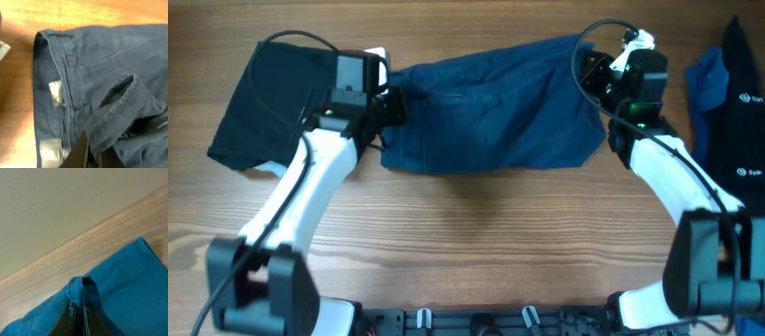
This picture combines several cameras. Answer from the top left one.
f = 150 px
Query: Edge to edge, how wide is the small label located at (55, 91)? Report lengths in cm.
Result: 1.8cm
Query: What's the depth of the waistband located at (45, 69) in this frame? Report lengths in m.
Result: 0.240m
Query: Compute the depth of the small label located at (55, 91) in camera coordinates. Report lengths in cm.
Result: 23.6cm
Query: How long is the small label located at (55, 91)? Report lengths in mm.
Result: 39mm
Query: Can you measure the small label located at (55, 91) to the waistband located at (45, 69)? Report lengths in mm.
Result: 38mm
